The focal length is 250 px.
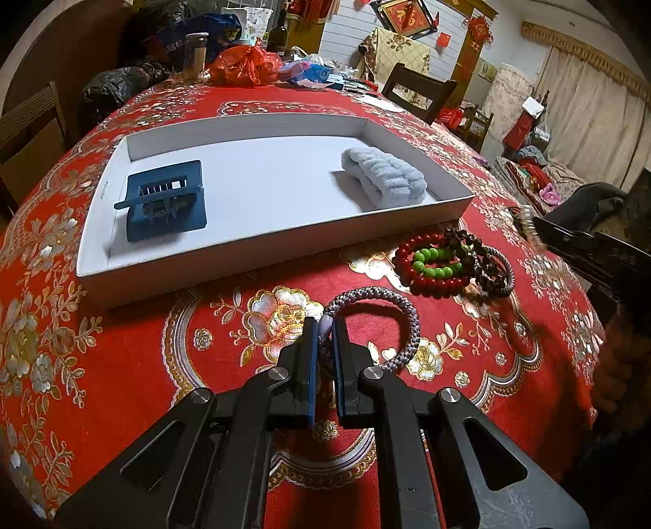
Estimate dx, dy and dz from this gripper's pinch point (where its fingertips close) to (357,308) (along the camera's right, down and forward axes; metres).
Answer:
(0.021, -0.010, 0.018)

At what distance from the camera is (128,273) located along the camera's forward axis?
3.83 inches

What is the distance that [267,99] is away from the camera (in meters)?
0.442

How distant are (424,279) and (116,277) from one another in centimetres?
18.9

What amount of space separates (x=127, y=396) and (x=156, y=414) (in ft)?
0.061

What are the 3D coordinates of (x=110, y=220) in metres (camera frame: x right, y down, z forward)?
(-0.166, -0.037, 0.142)

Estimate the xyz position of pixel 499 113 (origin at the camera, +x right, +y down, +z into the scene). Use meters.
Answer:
(2.394, -2.065, 2.251)

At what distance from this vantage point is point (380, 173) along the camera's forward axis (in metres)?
0.201

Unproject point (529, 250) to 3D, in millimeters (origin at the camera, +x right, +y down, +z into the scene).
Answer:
(286, -23, 258)

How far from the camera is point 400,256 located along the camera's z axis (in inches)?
6.98

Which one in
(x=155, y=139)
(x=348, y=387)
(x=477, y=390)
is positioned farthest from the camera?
(x=155, y=139)

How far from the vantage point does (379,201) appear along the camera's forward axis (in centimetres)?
20.8

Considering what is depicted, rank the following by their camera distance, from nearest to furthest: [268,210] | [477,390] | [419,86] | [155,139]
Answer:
[477,390] → [268,210] → [155,139] → [419,86]

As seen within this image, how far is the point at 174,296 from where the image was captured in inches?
5.01

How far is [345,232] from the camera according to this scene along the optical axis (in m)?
0.162

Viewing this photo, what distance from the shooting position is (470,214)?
0.879 ft

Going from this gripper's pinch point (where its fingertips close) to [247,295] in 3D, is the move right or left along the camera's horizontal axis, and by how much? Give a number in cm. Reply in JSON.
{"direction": "left", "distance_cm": 4.2}

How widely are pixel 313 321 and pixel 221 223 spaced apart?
0.344ft

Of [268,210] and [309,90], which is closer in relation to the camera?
[268,210]

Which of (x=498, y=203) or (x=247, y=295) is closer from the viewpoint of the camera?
(x=247, y=295)

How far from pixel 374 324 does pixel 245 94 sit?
578 mm

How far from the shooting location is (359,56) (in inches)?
79.86

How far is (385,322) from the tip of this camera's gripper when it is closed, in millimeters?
42

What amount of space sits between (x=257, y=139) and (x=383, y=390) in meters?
0.299

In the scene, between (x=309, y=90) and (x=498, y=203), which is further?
(x=309, y=90)

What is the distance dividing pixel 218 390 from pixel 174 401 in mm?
23

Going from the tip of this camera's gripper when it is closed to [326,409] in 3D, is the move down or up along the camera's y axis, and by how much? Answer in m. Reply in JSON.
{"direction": "down", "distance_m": 0.033}
